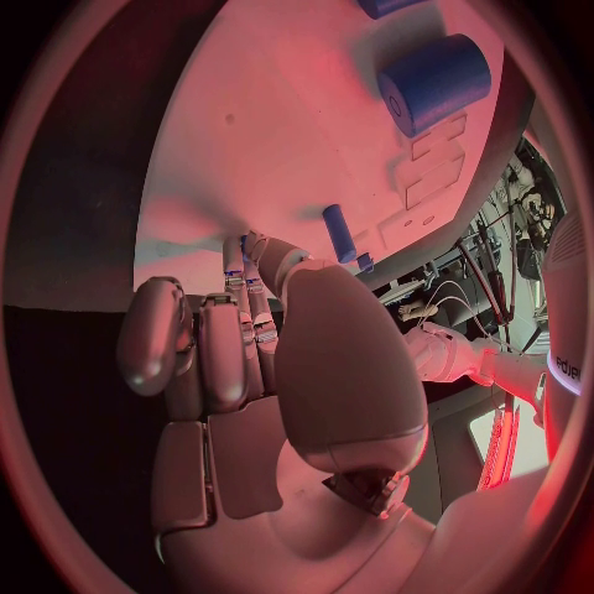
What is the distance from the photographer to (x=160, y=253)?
11.1cm

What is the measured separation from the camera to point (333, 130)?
3.08 inches

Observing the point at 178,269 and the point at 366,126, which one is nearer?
the point at 366,126

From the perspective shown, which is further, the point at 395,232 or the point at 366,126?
the point at 395,232

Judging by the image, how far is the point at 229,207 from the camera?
10.3 centimetres

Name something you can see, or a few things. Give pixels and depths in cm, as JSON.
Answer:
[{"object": "board", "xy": [243, 191], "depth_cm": 9.6}, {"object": "small peg", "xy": [337, 234], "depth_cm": 12.1}]

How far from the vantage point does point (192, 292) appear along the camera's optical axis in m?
0.20

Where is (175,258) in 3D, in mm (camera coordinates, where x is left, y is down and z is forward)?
(104, -27, 125)

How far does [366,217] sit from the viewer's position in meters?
0.17

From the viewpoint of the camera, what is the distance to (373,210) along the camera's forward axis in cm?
16.2

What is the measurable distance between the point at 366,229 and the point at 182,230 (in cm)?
20.0

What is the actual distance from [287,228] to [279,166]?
56mm

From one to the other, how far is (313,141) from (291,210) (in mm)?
50

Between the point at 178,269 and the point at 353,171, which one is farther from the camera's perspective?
the point at 178,269

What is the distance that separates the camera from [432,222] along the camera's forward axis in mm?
216

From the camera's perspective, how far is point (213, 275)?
17.5 centimetres

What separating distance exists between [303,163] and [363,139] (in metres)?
0.04

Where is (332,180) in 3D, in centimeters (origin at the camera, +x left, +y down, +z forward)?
(-3.0, -6.9, 11.1)
